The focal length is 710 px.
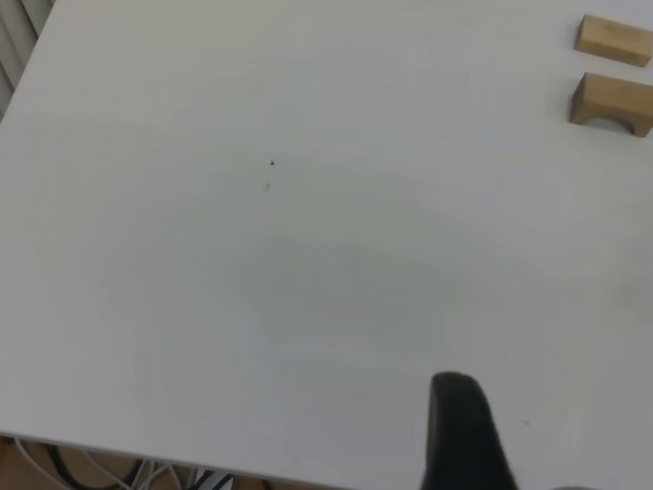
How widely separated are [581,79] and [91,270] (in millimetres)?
414

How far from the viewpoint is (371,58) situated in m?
0.62

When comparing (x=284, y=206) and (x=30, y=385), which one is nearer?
(x=30, y=385)

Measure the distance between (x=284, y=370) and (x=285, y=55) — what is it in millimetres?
281

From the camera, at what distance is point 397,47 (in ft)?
2.05

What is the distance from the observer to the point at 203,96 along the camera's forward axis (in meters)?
0.59

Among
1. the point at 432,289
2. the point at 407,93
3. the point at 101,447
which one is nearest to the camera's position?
the point at 101,447

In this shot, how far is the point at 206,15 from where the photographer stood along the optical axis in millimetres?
636

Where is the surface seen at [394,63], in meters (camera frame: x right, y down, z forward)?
(0.058, -0.156, 0.616)

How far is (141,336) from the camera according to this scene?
49.8 centimetres

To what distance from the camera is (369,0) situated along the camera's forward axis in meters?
0.65

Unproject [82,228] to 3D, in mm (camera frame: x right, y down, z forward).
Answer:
(-182, -12, 536)

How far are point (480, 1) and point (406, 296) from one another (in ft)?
0.98

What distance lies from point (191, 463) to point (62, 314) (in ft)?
0.47

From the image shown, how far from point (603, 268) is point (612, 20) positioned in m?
0.25

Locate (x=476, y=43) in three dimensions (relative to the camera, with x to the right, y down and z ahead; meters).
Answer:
(0.131, -0.175, 0.628)

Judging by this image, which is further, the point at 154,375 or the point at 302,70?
the point at 302,70

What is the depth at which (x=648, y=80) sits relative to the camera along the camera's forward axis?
0.61m

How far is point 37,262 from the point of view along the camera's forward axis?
1.714 ft

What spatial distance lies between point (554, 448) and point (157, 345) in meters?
0.28

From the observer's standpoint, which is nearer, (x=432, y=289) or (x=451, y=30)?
(x=432, y=289)

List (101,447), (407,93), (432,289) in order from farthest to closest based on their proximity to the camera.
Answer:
(407,93), (432,289), (101,447)

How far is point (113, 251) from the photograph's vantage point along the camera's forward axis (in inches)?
20.76
